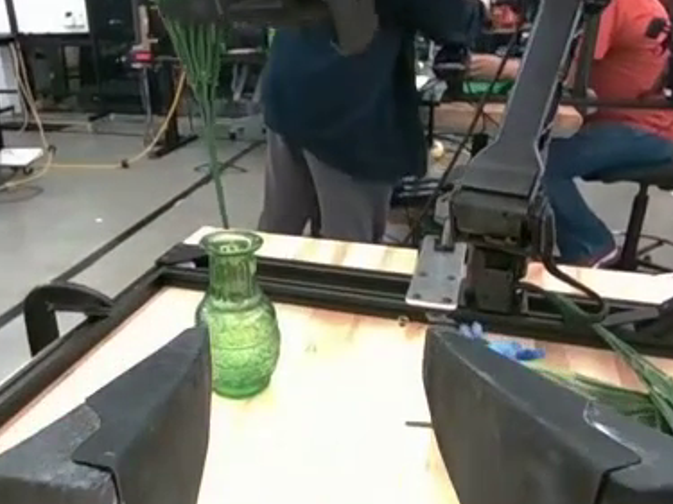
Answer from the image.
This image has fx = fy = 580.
Input: For this image, determine the depth of pixel 375,400. (Unit: cm) Answer in a sentence.
Output: Looking through the camera, pixel 375,400 is about 49.0 cm away.
Input: Looking at this photo, is pixel 18,417 or pixel 602,409 farther from where the picture was taken? Answer in a sentence.
Output: In this photo, of pixel 18,417 and pixel 602,409, the more distant one is pixel 18,417.
Input: Give me the range from the camera to pixel 246,122. (Unit: cm) Answer in a sentence.
Output: The camera is separated from pixel 246,122 by 505.9 cm.
